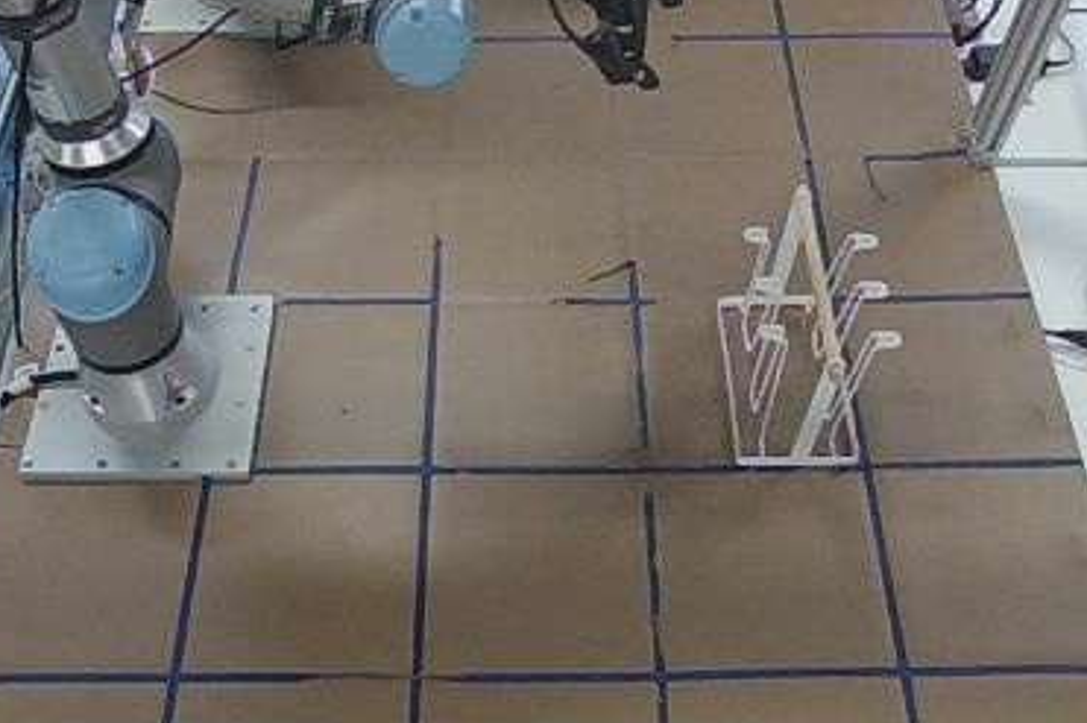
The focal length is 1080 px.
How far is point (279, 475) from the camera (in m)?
1.183
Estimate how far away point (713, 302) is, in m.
1.295
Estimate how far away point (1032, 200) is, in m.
1.480
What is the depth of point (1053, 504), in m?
1.151
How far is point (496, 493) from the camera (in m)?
1.163
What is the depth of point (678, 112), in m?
1.457
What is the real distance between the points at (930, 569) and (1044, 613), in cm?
11.6
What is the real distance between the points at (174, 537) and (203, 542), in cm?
3.3
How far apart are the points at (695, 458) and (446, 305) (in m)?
0.357
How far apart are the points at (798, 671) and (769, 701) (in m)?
0.044
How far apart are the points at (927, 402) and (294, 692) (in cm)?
76.0
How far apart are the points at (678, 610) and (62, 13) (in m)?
0.788
